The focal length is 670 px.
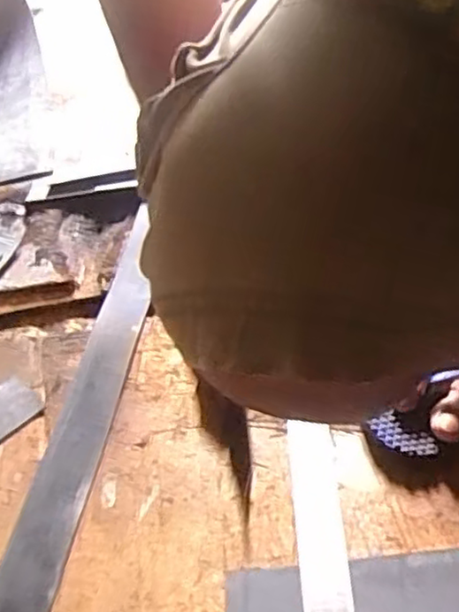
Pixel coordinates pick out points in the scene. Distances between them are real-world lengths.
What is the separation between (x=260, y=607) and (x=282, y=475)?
9.8 centimetres

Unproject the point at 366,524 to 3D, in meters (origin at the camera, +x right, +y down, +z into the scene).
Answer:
(0.098, 0.153, 0.505)

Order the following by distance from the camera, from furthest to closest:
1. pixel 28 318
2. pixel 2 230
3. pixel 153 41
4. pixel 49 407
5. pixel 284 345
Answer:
pixel 2 230 > pixel 28 318 > pixel 49 407 > pixel 153 41 > pixel 284 345

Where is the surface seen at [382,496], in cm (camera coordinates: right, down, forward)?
(11.3, 13.8, 51.9)

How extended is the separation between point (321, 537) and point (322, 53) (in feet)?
1.239

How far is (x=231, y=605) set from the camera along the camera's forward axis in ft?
1.556

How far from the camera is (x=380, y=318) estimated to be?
0.668 ft

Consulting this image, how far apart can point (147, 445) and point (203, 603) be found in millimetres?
137

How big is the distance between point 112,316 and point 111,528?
21.8 cm

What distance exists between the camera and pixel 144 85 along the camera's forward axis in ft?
1.529

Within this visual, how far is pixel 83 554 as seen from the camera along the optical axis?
20.09 inches

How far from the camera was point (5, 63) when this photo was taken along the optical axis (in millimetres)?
1099

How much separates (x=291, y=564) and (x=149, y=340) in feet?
0.824

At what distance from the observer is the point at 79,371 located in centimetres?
63.4

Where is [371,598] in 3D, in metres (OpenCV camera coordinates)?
(0.092, 0.188, 0.466)

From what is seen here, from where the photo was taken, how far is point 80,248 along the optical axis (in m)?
0.779

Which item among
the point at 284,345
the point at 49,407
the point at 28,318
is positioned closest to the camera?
the point at 284,345

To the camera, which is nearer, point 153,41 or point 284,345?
point 284,345

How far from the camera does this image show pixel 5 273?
2.462ft

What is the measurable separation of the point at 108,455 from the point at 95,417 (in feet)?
0.135

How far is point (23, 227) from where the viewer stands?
81.5 cm

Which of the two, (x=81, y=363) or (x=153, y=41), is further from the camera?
(x=81, y=363)
